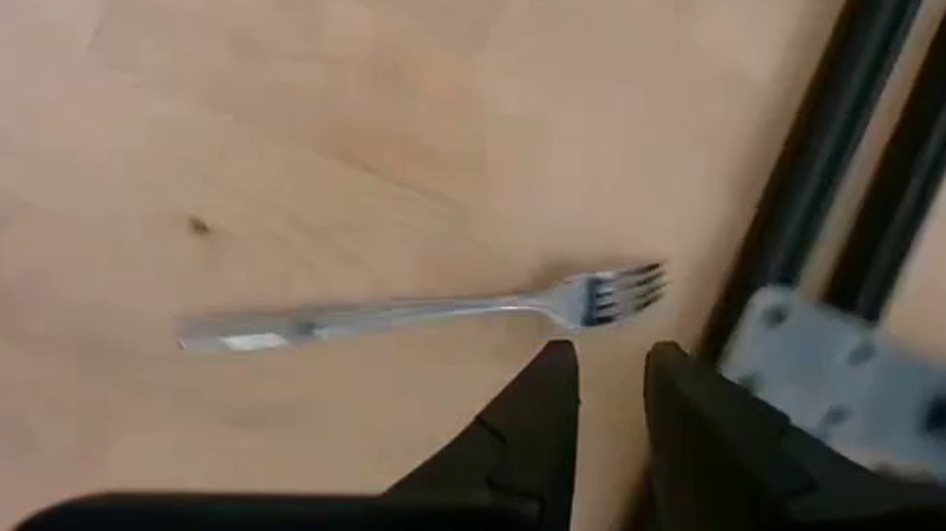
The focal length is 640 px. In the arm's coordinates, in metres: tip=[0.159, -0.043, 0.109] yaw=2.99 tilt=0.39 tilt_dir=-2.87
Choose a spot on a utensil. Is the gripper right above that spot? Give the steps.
Utensil: at (591, 299)
Going straight down, the gripper lands at: (458, 236)
Error right in the picture ≈ 0.051 m
Error up in the picture ≈ -0.027 m
Picture right, in the arm's axes = (cos(yaw), sin(yaw)) = (cos(2.99), sin(2.99)) = (-0.989, 0.151)
Picture up, in the arm's axes = (-sin(yaw), cos(yaw)) = (-0.151, -0.989)
Move = error right * picture right + error up * picture up = 0.051 * (-0.989, 0.151) + (-0.027) * (-0.151, -0.989) = (-0.046, 0.034) m
Target = tip + move = (0.159, -0.043) + (-0.046, 0.034) = (0.113, -0.009) m
Length of the move = sqrt((-0.046)^2 + 0.034^2) = 0.057 m
Lined up (within 0.02 m)? 0.057 >= 0.02, so no
